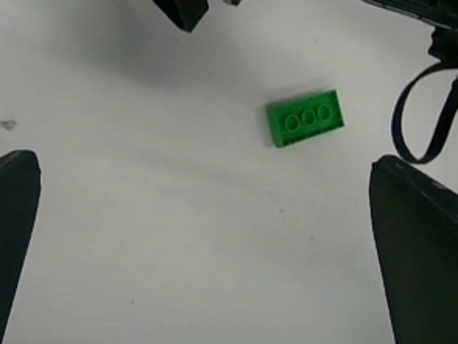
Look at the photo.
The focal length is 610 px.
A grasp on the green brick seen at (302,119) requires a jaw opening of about 3.0 cm.
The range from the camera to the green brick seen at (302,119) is 46.7 cm.
